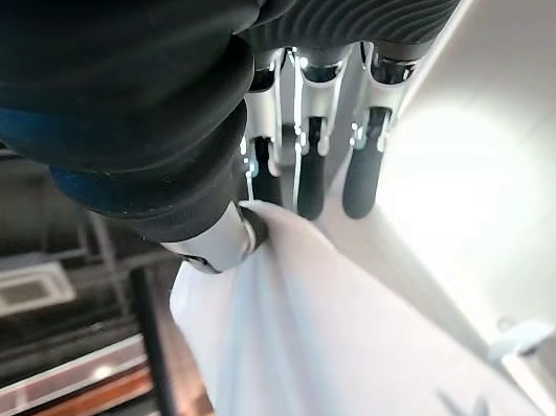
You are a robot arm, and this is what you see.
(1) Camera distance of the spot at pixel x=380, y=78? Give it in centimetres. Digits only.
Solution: 13.7
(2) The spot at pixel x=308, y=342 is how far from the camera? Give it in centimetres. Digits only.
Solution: 14.8
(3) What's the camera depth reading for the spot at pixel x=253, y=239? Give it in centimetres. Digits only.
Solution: 14.3
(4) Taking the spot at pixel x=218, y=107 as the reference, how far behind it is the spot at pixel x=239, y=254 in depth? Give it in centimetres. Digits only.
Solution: 5.8
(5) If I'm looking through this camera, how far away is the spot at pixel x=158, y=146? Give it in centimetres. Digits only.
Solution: 6.2
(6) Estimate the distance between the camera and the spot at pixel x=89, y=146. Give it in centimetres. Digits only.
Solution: 5.9
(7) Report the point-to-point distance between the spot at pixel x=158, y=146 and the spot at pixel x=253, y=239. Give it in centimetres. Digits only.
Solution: 8.6
